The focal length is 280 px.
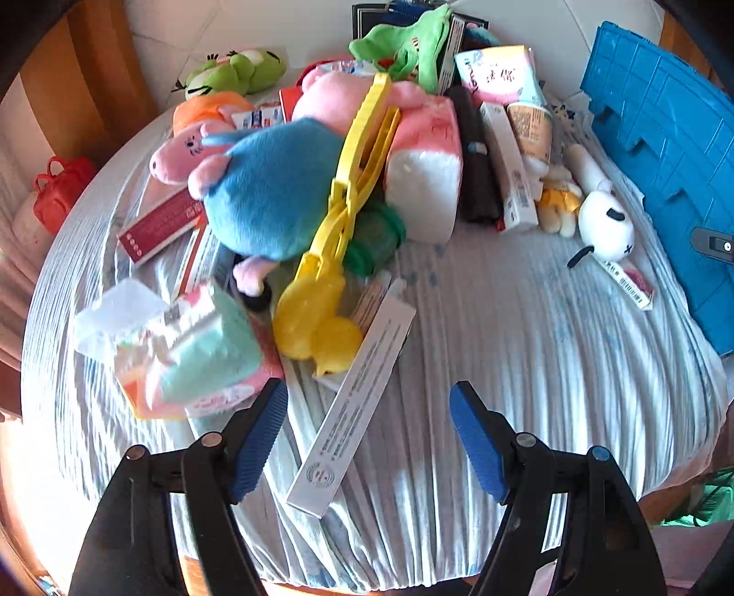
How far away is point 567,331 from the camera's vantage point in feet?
0.629

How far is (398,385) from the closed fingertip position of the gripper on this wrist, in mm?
52

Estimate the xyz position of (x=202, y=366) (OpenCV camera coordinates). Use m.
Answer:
(-0.068, 0.023, 0.102)

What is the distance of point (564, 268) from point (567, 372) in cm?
10.4

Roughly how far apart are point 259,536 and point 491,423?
159 mm

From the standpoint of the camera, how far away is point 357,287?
0.673ft

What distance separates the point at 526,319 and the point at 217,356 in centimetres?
21.1

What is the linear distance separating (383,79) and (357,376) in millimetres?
181

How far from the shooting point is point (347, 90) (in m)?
0.155

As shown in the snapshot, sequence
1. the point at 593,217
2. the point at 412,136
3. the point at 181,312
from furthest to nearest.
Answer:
the point at 593,217 > the point at 412,136 > the point at 181,312

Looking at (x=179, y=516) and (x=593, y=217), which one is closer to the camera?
(x=179, y=516)

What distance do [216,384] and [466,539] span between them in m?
0.176

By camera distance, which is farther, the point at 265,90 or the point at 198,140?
the point at 265,90

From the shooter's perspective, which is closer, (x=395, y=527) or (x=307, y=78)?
(x=395, y=527)

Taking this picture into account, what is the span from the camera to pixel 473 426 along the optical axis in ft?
0.287

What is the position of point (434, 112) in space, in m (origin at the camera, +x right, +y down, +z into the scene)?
(0.054, -0.157, 0.179)

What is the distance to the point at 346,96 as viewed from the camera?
0.155m

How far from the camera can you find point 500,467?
0.212 feet

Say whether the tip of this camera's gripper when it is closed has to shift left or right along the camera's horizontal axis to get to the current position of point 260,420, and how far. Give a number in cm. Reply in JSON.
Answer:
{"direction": "left", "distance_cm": 3.6}

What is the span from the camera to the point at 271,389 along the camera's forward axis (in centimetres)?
10.3

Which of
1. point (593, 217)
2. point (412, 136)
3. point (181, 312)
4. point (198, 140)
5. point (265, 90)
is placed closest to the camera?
point (181, 312)

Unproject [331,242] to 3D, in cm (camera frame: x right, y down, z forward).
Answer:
(-2.0, -3.9, 15.8)

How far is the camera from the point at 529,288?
0.210m

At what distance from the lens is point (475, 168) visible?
21.3 cm

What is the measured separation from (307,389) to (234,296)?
0.293ft

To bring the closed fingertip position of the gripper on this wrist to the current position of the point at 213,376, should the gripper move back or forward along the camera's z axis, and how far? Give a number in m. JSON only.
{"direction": "back", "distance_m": 0.024}

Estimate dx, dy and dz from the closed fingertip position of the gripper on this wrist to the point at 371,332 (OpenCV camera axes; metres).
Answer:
(0.003, -0.023, 0.023)
